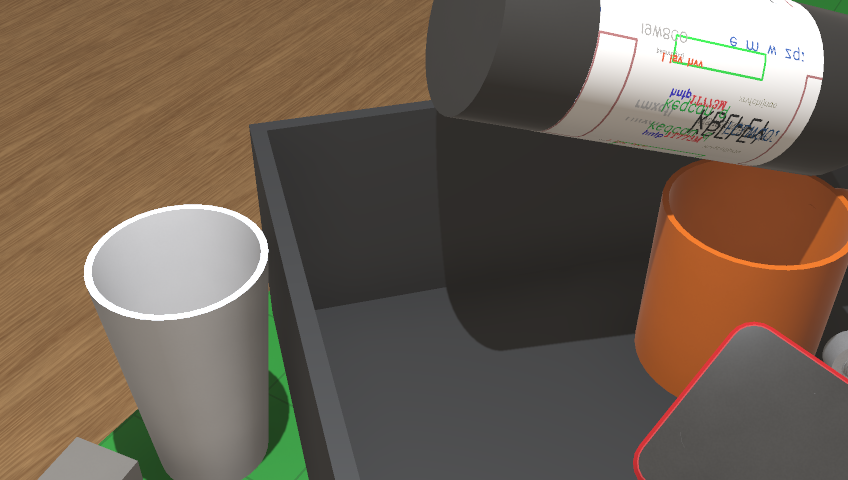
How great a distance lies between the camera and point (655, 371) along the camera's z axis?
486mm

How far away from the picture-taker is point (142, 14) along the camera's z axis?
2.834m

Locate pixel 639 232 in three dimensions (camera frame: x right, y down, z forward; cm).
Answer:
(12.3, -0.4, 55.7)

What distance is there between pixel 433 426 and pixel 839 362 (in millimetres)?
192

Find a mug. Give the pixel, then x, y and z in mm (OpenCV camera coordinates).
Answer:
[726, 286], at (133, 20, 427)

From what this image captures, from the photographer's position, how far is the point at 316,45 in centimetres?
269.0

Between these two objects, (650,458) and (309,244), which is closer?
(650,458)

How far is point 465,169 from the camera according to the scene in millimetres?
496

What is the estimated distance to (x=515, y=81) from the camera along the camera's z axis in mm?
366

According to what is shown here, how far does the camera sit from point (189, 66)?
2.593m

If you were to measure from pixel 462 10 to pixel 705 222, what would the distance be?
0.192 meters

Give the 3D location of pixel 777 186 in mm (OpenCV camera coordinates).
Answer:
(175, -27, 483)

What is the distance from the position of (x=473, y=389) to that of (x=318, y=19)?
2460 millimetres

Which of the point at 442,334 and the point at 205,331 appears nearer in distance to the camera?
the point at 205,331

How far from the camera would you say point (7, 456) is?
1577mm

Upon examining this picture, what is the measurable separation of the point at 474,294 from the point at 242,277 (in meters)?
0.157

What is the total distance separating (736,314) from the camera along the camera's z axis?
434 millimetres

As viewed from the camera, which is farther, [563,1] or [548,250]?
[548,250]
